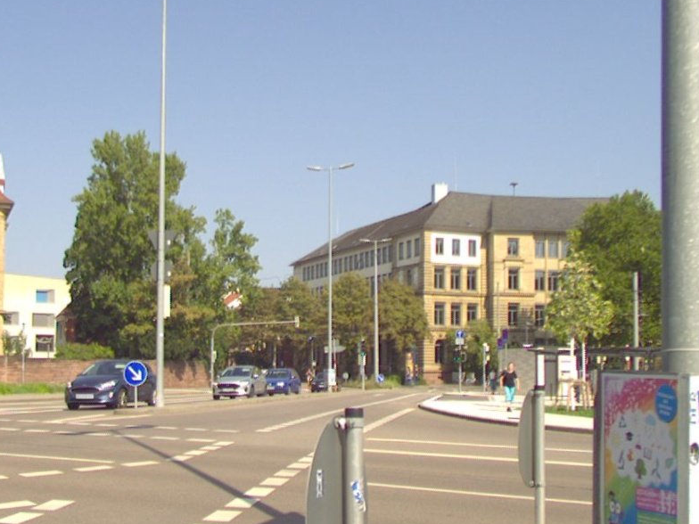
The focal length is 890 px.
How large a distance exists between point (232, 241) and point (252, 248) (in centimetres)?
195

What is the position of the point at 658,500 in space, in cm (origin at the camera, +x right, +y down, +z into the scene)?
(302, 232, 927)

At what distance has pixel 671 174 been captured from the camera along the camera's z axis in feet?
12.9

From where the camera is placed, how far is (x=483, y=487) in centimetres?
994

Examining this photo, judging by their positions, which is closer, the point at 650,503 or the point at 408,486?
the point at 650,503

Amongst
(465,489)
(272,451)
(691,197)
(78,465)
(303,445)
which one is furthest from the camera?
(303,445)

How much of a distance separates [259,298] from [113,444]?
6092 centimetres

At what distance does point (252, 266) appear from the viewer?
77.6 m

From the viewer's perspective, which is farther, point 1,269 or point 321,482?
point 1,269

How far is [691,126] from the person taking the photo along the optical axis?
154 inches

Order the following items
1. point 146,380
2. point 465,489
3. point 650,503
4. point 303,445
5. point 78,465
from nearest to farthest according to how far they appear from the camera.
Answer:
point 650,503 → point 465,489 → point 78,465 → point 303,445 → point 146,380

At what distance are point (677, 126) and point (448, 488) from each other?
670 centimetres

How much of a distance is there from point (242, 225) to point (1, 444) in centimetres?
6374

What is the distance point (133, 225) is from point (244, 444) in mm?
63018

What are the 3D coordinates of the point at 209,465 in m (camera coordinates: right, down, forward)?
(-1.85, 2.61, 11.50)

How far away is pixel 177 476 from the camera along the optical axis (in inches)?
414

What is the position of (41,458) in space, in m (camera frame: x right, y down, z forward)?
(-4.38, 2.72, 12.07)

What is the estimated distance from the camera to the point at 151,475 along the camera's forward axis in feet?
34.1

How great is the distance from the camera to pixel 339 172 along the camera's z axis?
50.0 m

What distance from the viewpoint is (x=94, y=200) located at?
246 ft

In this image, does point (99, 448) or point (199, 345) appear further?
point (199, 345)

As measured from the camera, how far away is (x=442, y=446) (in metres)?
14.6

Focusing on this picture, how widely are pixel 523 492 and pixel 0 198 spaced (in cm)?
7187
